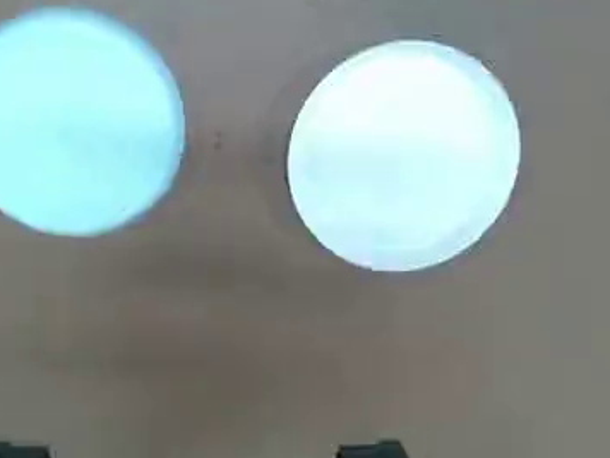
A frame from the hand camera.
Give the depth of pixel <287, 179> relative to the camera. Answer in centimetres. Roughly is fine. ~55 centimetres
Where in the image can you see a white plate? Answer not visible if you can't see it. <405, 155>
What's the camera's distance to the blue plate near <67, 124>, in centimetres? Roughly is fine. Answer not visible if you can't see it. ~49 centimetres
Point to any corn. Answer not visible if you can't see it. not visible
